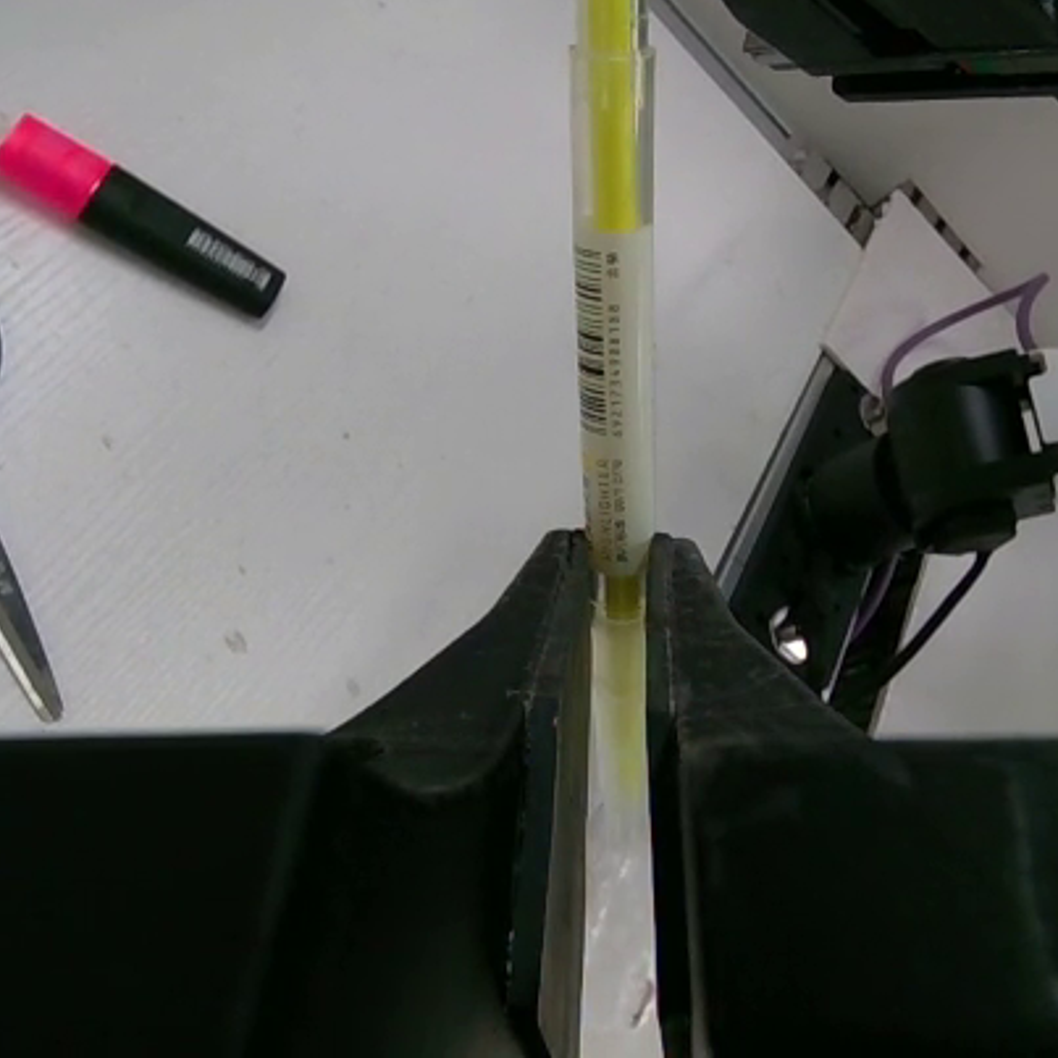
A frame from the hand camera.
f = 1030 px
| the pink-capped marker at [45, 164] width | 2.4 cm. |
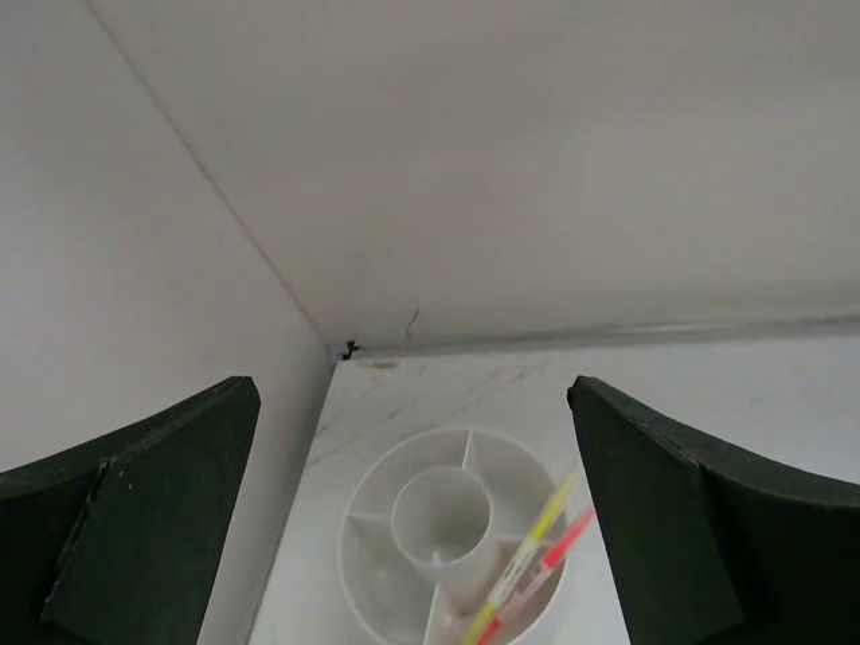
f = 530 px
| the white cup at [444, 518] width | 7.6 cm. |
